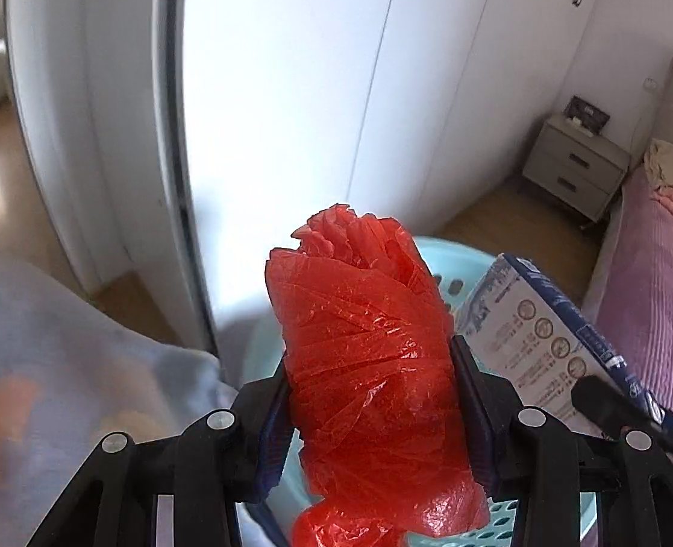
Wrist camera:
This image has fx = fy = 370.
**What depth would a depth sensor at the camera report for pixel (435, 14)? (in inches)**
22.1

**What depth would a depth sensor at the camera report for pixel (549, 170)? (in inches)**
63.7

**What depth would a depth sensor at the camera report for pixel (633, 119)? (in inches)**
55.2

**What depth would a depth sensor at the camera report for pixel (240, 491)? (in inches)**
2.6

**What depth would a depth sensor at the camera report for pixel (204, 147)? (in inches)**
16.0

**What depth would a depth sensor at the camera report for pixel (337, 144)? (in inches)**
24.3

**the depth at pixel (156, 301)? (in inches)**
38.0

